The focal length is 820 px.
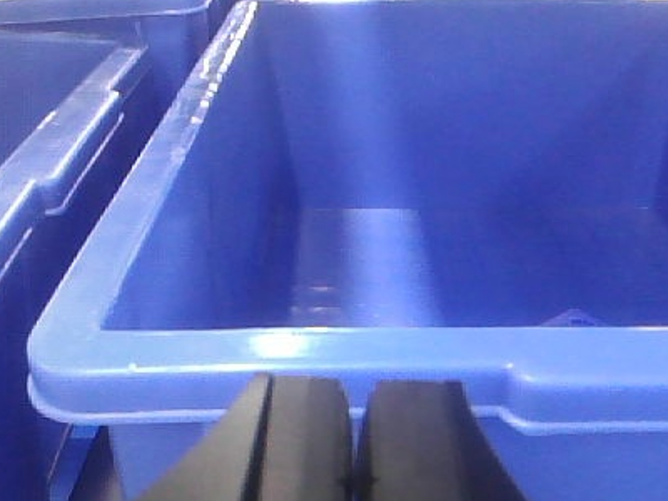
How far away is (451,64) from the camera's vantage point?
0.623m

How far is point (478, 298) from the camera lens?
54.4 centimetres

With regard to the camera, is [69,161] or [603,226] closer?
[69,161]

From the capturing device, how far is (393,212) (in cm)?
66.7

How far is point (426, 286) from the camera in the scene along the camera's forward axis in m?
0.559

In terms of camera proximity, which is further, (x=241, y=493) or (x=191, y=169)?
(x=191, y=169)

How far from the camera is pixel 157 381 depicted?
19.7 cm

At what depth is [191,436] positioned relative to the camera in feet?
0.675

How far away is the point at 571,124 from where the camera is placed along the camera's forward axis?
2.099 ft

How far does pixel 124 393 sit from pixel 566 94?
20.19 inches

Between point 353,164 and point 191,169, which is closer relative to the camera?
point 191,169

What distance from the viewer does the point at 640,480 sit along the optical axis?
0.709 feet

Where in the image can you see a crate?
[323, 366]

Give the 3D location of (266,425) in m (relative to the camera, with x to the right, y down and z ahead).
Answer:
(-0.008, 0.022, 0.103)

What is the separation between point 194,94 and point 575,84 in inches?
13.61

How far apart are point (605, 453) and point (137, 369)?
0.119m

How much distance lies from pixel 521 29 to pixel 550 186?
4.99 inches

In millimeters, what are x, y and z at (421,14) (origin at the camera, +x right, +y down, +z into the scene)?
(65, -175, 610)
